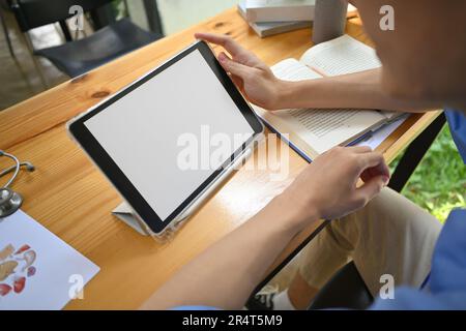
The z-distance from the camera to the open book at (326, 121) is 798mm.
The range from the camera to the surface at (294, 208) is 656mm.
The photo places the tablet stand at (186, 212) at a depth of 691mm.
